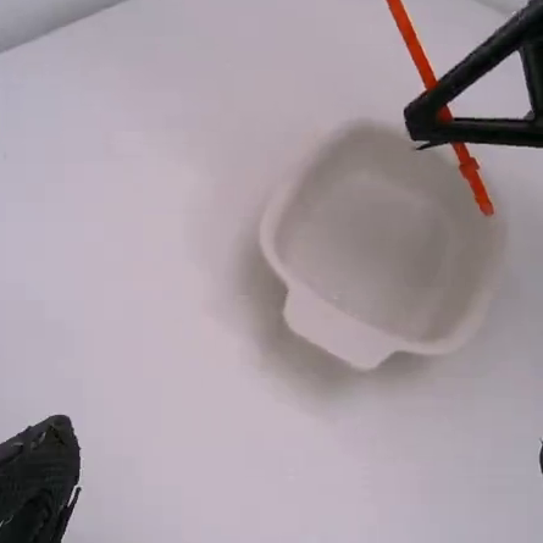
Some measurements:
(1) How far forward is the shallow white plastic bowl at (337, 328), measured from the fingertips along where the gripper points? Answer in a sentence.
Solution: The shallow white plastic bowl at (337, 328) is 136 millimetres ahead.
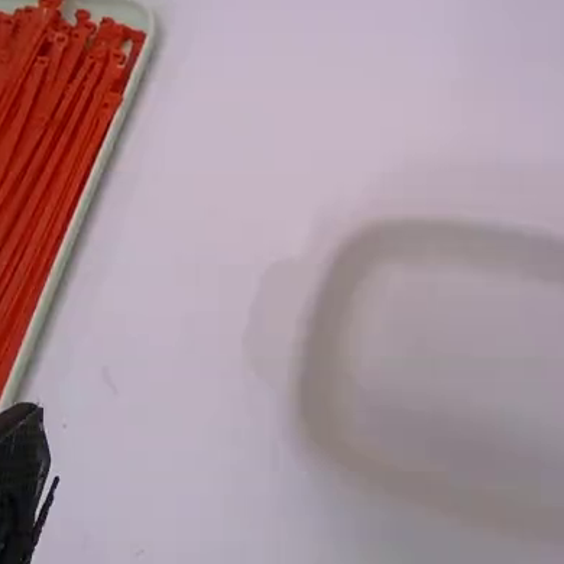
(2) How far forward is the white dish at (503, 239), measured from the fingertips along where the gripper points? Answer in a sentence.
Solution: The white dish at (503, 239) is 188 millimetres ahead.
